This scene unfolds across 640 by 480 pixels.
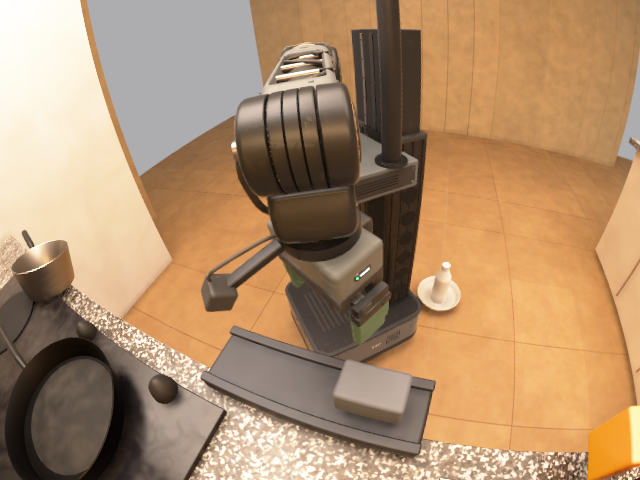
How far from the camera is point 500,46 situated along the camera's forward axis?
8.086 feet

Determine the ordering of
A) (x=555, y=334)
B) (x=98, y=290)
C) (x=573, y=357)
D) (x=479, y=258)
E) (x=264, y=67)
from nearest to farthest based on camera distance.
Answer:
1. (x=573, y=357)
2. (x=555, y=334)
3. (x=98, y=290)
4. (x=479, y=258)
5. (x=264, y=67)

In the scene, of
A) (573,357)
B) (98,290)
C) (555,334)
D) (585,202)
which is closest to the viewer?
(573,357)

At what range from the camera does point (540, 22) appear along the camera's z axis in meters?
2.060

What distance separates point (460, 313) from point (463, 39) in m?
3.002

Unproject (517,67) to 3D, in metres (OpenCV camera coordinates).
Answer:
(2.243, -1.959, 2.526)

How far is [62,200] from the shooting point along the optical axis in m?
1.155

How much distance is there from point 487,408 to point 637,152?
1.774m

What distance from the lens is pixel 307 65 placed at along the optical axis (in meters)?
0.276

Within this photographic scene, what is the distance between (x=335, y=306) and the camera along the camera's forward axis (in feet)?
0.822

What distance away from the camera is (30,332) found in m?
0.446

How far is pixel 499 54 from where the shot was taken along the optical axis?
2.529m

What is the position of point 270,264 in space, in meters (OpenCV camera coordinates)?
(-0.314, 0.155, 1.896)

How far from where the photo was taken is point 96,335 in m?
0.446

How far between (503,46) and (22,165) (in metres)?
4.190

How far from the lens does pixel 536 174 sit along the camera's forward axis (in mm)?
2487

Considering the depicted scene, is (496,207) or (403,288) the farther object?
(496,207)

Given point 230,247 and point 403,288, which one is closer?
point 403,288

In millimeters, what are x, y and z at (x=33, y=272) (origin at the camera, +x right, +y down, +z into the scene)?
(-655, 74, 467)

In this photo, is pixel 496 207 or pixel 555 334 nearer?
pixel 555 334

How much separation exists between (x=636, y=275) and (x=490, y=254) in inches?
39.81

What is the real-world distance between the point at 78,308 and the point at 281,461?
55.6cm

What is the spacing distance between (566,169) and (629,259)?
1906mm
